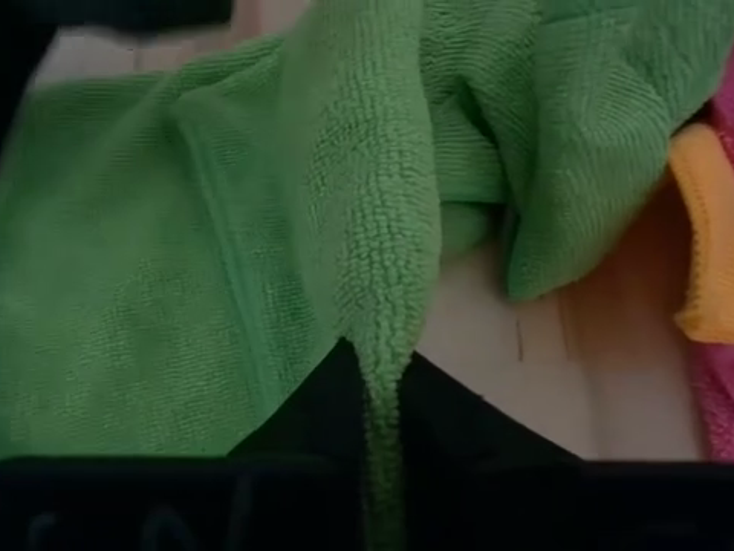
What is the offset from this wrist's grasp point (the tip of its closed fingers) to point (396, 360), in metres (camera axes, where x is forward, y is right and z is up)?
(-0.020, 0.003, 0.005)

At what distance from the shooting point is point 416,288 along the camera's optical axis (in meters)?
0.099

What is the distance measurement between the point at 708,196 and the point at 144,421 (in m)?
0.173

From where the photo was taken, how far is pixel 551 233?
151 millimetres

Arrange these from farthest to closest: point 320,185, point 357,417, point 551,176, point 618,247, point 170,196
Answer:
point 618,247, point 170,196, point 551,176, point 320,185, point 357,417

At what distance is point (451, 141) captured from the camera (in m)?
0.162

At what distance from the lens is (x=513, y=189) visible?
0.165 metres

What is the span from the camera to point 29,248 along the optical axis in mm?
156

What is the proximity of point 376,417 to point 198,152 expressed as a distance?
0.125 m

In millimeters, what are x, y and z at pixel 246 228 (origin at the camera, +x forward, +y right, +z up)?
(164, -40, 16)

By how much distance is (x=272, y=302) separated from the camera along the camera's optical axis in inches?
6.18

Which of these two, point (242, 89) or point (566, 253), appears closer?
point (566, 253)

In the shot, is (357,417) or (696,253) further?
(696,253)

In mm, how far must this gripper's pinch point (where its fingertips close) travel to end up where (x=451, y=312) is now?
72

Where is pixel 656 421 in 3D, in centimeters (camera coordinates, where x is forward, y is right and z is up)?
(17.4, 9.8, -5.0)

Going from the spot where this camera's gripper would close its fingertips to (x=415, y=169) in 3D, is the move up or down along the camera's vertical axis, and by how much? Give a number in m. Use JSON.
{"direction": "up", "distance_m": 0.043}

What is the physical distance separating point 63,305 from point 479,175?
0.141m

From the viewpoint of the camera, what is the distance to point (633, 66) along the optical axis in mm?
137

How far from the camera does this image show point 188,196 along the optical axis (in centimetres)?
17.0

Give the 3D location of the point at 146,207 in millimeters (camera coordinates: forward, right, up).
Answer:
(167, -77, 24)

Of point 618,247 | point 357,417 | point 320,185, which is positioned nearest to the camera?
point 357,417

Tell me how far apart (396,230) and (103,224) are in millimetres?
114

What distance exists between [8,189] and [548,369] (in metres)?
0.196

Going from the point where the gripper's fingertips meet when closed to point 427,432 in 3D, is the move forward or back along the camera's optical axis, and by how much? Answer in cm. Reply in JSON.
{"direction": "back", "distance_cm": 4.0}

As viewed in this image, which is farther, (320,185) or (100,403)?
(100,403)

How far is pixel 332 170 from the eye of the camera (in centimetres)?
11.3

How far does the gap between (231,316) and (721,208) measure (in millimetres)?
148
